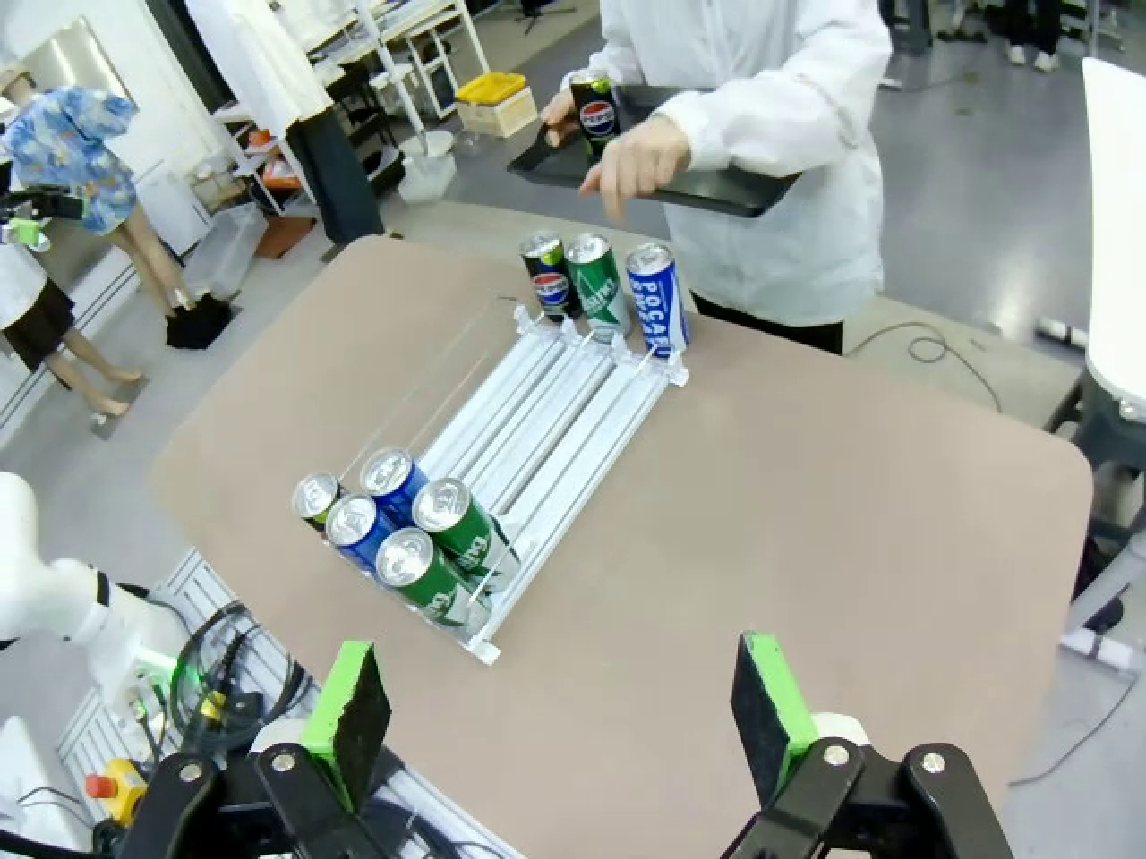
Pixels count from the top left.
How far does the camera sit from the Pepsi can at (543, 251)? -> 0.73 meters.
Is the green can at (412, 564) small enough across to fit a 0.09 meters opening? Yes or no? -> Yes.
How far away from the viewer does the green can at (412, 564) sit? -> 0.50 meters.
